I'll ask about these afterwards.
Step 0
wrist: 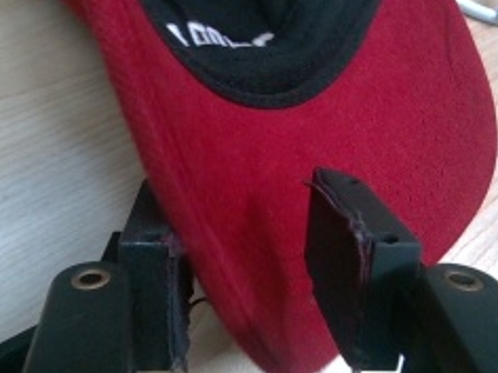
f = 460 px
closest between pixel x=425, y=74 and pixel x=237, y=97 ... pixel x=237, y=97
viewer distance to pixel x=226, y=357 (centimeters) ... 14
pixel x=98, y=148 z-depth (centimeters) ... 16
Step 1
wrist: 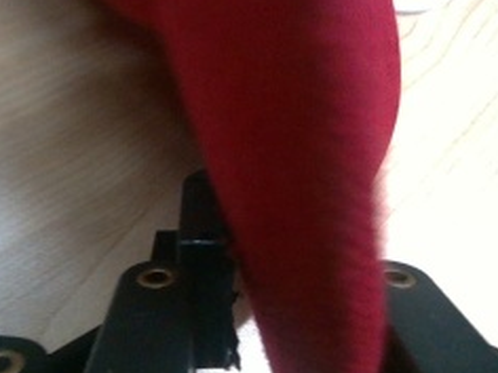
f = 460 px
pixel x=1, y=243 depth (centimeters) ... 12
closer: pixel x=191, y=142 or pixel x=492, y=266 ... pixel x=191, y=142
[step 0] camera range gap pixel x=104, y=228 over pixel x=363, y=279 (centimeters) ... 7
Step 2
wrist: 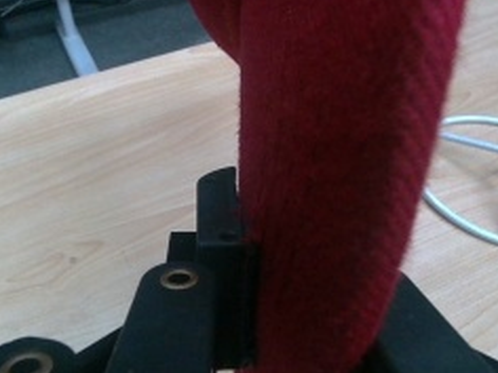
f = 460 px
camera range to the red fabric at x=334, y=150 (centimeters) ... 6
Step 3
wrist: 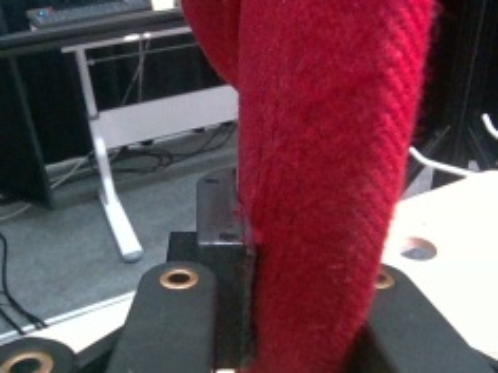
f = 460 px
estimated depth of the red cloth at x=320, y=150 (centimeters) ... 6
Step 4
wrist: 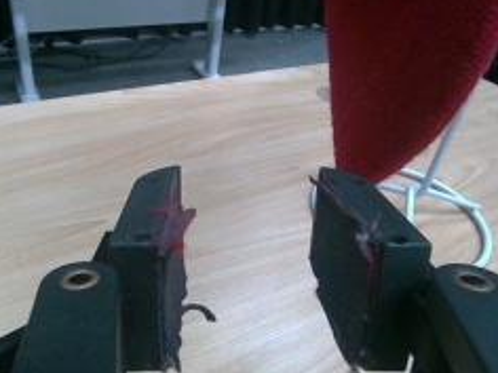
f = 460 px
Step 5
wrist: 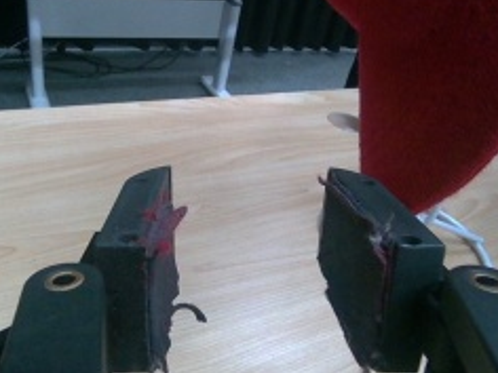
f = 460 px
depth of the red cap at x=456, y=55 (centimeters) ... 11
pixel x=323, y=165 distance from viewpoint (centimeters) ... 47
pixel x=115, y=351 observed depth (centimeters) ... 8
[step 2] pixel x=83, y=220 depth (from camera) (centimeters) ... 31
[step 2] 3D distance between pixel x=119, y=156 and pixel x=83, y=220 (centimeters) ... 7
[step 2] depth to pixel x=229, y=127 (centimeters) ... 38
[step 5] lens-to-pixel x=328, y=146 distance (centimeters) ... 50
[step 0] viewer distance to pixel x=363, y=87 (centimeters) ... 19
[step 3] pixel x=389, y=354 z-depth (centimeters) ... 6
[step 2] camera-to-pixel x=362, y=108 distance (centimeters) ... 5
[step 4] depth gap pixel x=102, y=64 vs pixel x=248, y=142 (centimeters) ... 153
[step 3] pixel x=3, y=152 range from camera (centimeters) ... 155
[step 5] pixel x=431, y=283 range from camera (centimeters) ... 8
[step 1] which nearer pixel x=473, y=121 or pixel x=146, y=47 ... pixel x=146, y=47
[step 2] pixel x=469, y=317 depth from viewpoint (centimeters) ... 27
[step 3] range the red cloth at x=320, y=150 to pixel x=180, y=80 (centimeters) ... 195
